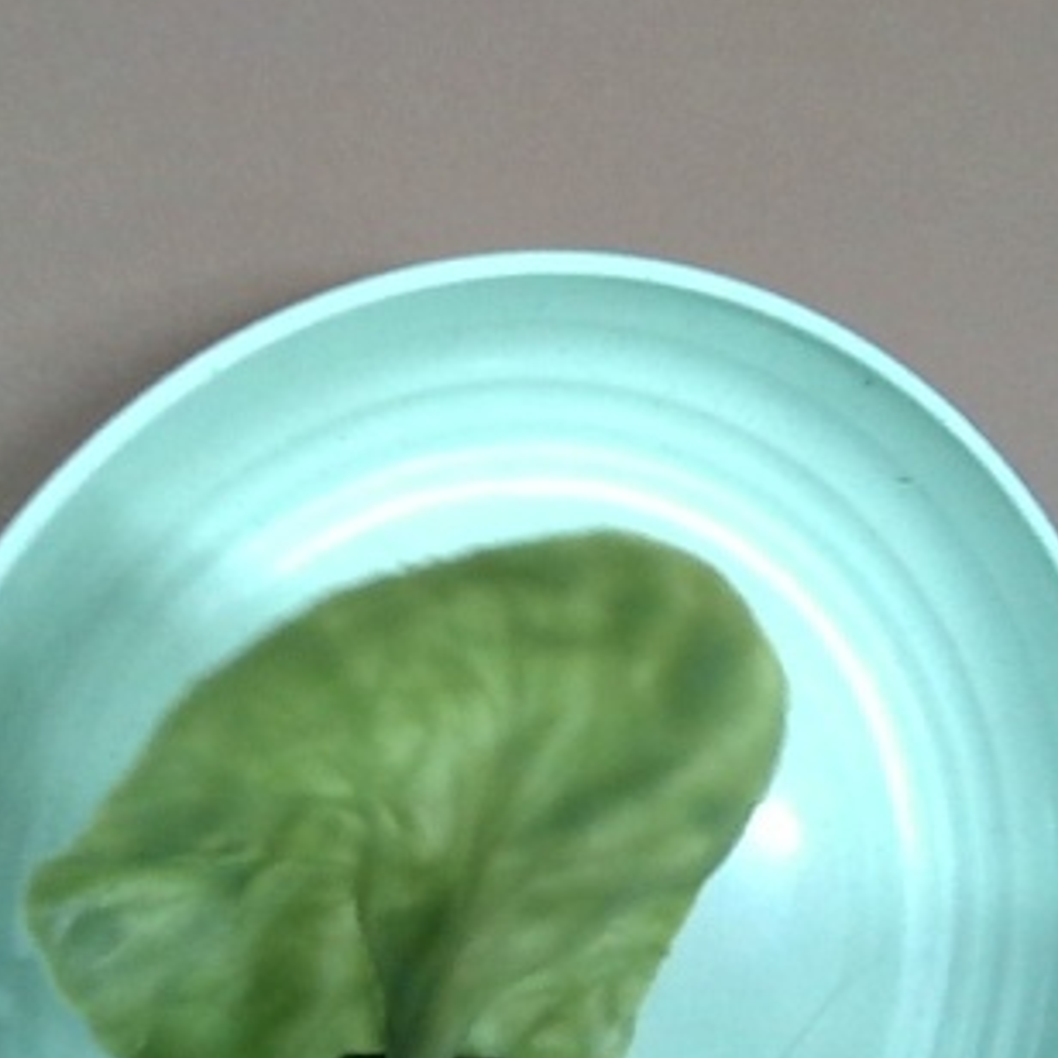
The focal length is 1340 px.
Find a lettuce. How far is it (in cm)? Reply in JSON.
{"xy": [431, 829], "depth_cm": 15.7}
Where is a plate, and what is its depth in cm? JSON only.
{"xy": [887, 1052], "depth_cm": 22.6}
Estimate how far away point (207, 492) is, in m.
0.180
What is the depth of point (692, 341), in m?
0.193
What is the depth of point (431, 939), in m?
0.151
